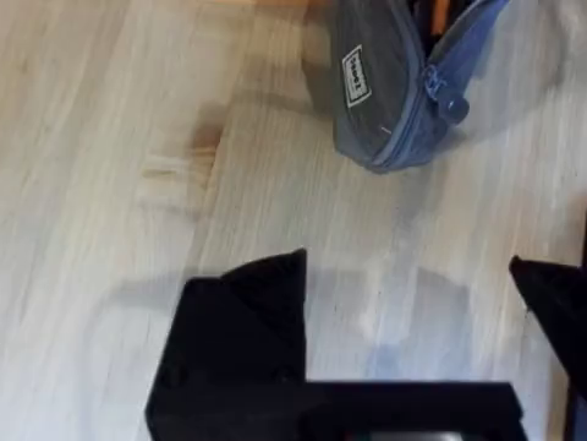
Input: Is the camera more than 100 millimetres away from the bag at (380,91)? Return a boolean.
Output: True
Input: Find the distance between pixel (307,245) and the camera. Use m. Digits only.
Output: 0.320
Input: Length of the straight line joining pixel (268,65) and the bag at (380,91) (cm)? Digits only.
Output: 10.1
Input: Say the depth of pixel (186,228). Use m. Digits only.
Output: 0.316
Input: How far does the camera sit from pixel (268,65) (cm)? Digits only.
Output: 34.1
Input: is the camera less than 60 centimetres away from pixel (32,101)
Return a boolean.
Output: True
